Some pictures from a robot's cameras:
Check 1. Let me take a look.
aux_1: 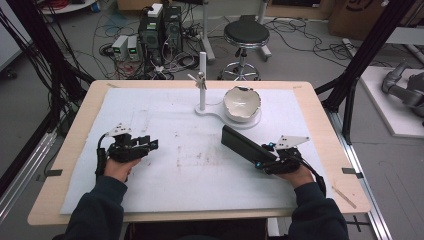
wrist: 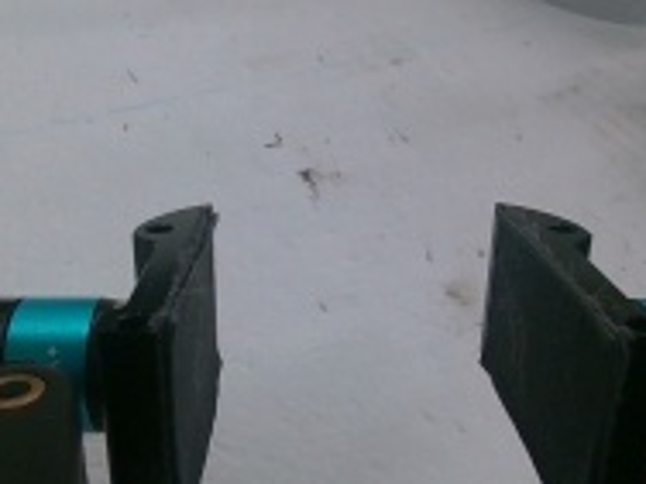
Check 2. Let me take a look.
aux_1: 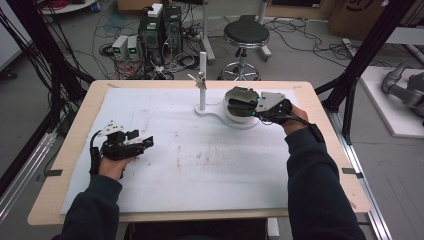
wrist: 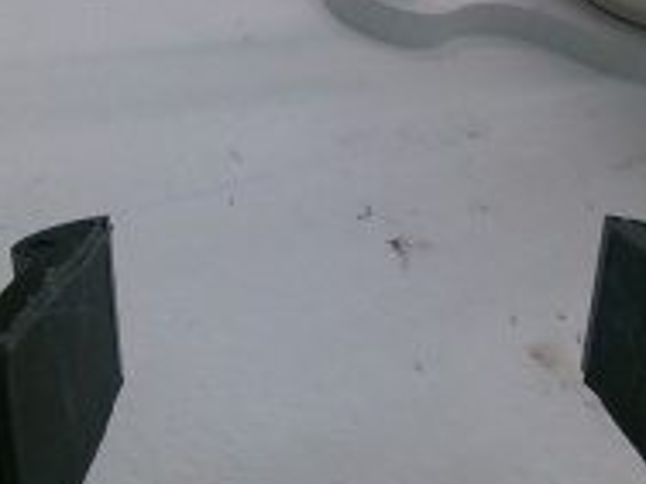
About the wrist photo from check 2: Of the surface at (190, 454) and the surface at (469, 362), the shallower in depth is the surface at (190, 454).
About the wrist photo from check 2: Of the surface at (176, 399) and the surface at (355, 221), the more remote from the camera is the surface at (355, 221).
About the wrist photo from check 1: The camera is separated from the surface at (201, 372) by 9.1 cm.
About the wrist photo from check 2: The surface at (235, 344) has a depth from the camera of 17.7 cm.
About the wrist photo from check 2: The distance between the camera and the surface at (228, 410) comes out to 16.4 cm.
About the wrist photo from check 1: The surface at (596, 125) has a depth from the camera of 27.4 cm.
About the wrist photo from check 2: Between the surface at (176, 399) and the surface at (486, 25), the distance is 24.4 cm.
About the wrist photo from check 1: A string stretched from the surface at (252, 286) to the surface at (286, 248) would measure 1.6 cm.
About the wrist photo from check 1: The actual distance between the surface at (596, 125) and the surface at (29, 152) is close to 19.6 cm.
